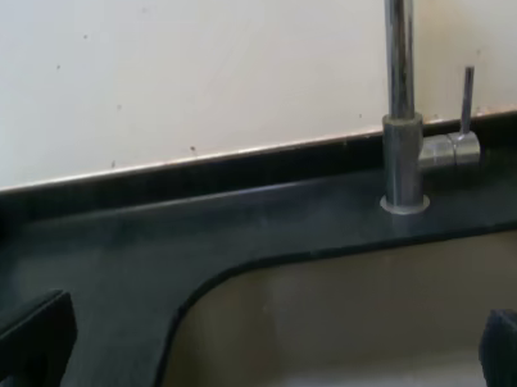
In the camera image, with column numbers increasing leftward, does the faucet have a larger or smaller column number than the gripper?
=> smaller
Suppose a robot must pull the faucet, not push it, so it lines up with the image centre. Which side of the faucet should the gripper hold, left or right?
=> left
